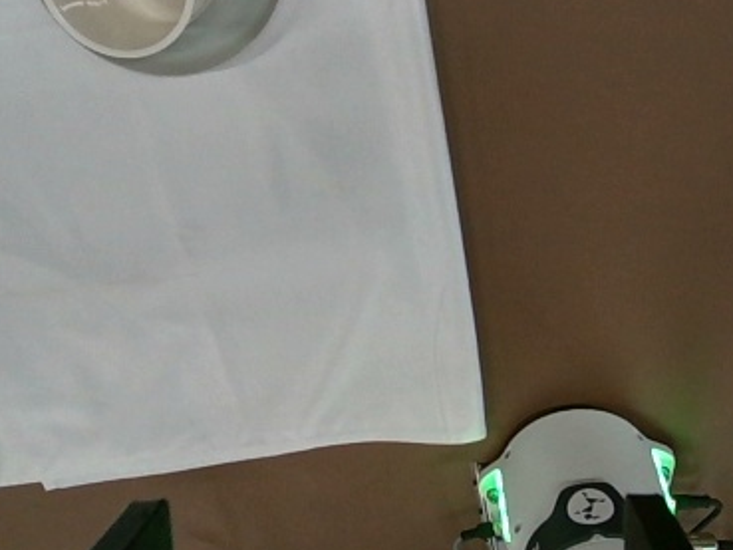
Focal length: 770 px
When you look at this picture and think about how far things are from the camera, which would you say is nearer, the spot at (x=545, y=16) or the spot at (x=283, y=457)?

The spot at (x=545, y=16).

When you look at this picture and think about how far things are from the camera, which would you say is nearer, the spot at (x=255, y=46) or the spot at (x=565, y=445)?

The spot at (x=255, y=46).

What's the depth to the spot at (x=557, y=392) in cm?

Depth: 69.8 cm.

